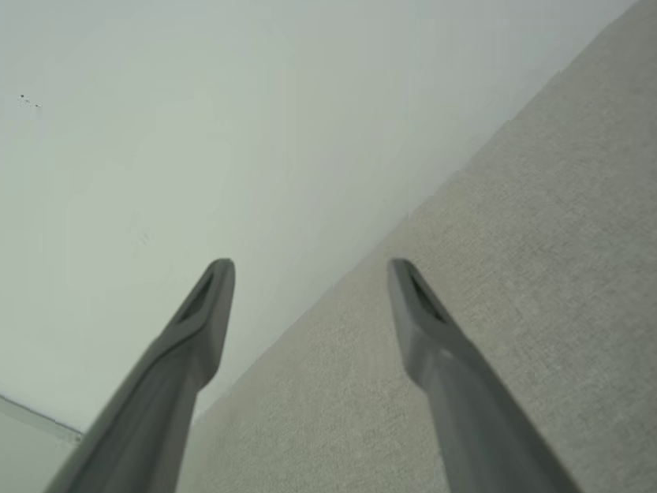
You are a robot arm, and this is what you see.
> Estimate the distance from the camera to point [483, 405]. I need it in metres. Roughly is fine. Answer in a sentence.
That's 0.07 m.
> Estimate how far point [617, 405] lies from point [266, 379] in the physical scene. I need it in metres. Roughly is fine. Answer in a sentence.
That's roughly 0.39 m.
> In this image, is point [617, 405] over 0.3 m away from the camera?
Nope
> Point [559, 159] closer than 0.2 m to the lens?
Nope
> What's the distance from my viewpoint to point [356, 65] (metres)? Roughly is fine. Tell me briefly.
Around 0.54 m.
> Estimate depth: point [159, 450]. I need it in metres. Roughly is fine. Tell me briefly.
Depth: 0.06 m.
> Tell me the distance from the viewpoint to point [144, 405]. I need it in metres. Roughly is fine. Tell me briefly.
0.07 m from the camera.
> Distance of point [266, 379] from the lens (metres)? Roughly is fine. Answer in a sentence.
It's about 0.49 m away.
